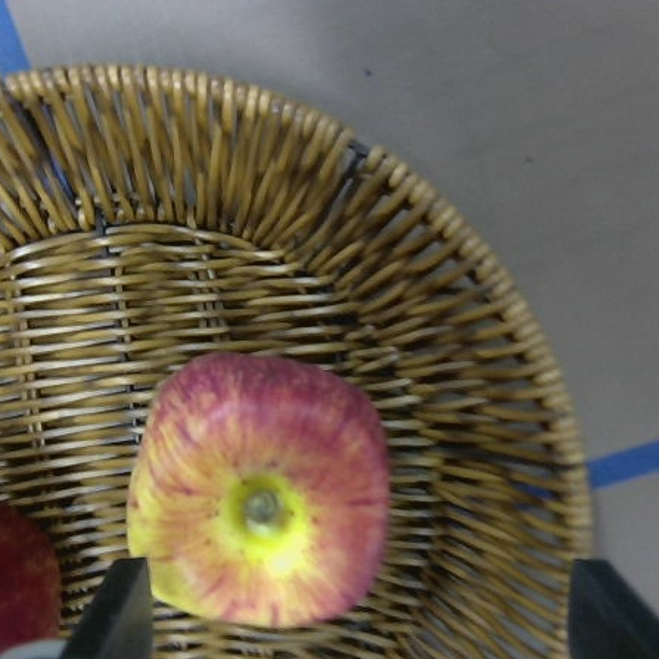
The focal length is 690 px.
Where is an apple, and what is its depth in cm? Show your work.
Position in the image: (260, 493)
Edges: (241, 622), (279, 356)
Size in the image = √((279 - 241)² + (622 - 356)²) = 269 px
Physical size ≈ 7.0 cm
Distance = focal length · physical size / size in the image = 690 · 7.0 / 269 = 18.0 cm
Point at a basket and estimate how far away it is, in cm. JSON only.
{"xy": [50, 236], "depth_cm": 22.7}
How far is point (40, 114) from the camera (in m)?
0.194
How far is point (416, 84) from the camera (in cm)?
21.7
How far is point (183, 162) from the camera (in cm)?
21.0
